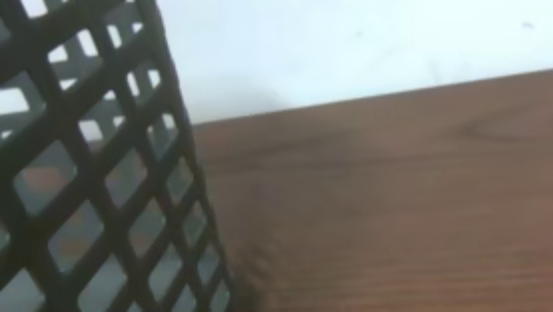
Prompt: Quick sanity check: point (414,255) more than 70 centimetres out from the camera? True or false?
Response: false

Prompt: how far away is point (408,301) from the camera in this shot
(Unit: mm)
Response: 358

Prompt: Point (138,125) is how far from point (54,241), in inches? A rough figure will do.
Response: 2

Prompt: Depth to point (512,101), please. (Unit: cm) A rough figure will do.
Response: 54

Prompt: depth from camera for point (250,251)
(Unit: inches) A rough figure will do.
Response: 18

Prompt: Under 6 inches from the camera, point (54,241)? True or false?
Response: false

